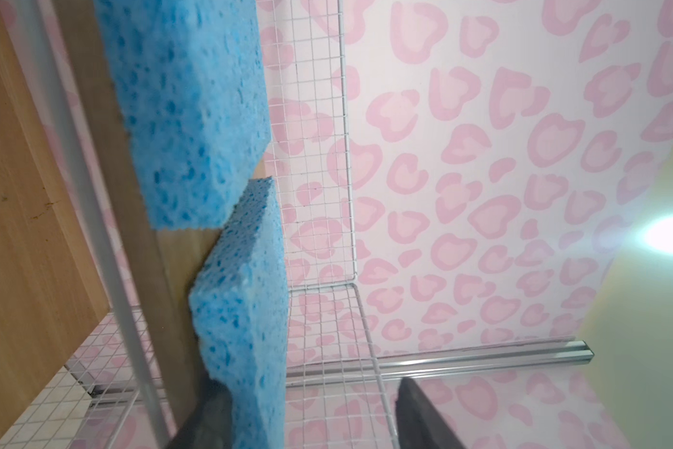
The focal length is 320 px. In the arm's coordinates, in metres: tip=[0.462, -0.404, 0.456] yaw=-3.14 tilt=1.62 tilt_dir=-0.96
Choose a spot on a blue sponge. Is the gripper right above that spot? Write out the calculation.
Blue sponge: at (244, 323)
Going straight down, the gripper lands at: (264, 403)
Offset right in the image ≈ -0.024 m
Offset up in the image ≈ -0.014 m (measured in the arm's xy plane; from this camera angle, the point appears above the landing spot)
Image right, in the arm's axes = (cos(yaw), sin(yaw)) = (cos(-3.14), sin(-3.14)) = (-1.000, -0.002)
Image up, in the arm's axes = (-sin(yaw), cos(yaw)) = (0.002, -1.000)
Move = offset right · image right + offset up · image up = -0.024 · (-1.000, -0.002) + (-0.014) · (0.002, -1.000) = (0.024, 0.014) m
Target = tip + move = (0.462, -0.404) + (0.024, 0.014) = (0.486, -0.390) m
Length of the move = √(0.024² + 0.014²) = 0.028 m
Lined up (within 0.02 m)? 0.028 ≥ 0.02, so no
